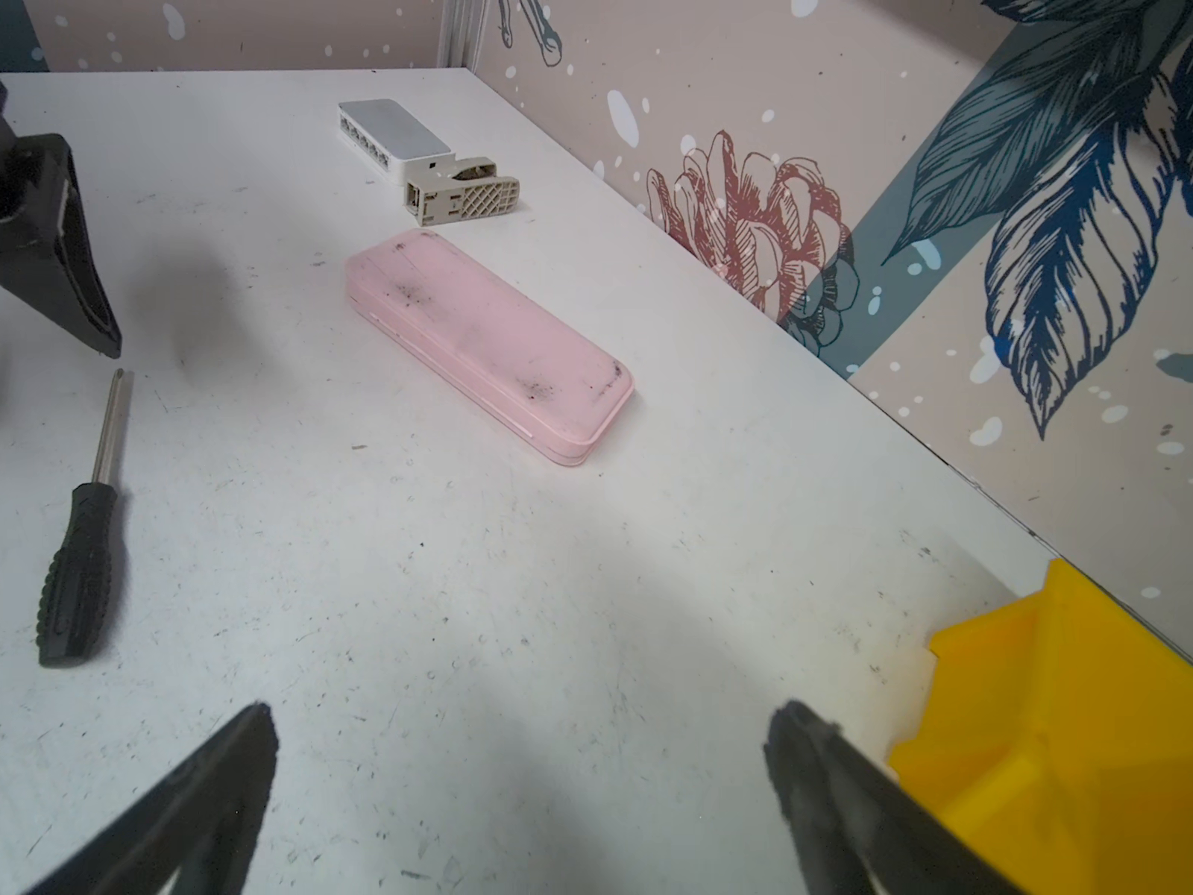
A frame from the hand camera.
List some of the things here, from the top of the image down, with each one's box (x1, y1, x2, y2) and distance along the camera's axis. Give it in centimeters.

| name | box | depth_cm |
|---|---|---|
| beige plastic part | [405, 157, 520, 226] | 44.0 |
| pink pencil case | [346, 230, 634, 465] | 32.0 |
| black screwdriver | [37, 369, 124, 667] | 19.9 |

